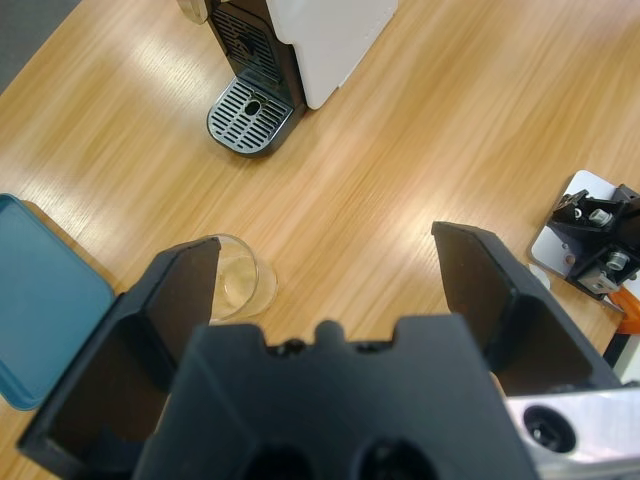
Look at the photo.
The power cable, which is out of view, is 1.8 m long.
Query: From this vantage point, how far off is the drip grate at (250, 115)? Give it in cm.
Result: 32.7 cm
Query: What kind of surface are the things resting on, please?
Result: A light wood-grain tabletop
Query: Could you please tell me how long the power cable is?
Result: The power cable is 1.8 m long.
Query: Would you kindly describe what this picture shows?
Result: A dark gripper reaches over a wooden table with a clear glass, a blue tray, part of a machine with a slotted drip tray, and a black and metal mechanism on the right.
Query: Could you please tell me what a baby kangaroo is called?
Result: A joey
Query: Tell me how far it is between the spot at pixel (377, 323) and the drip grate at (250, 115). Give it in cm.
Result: 26.3 cm
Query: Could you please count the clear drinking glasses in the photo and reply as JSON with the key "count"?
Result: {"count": 1}
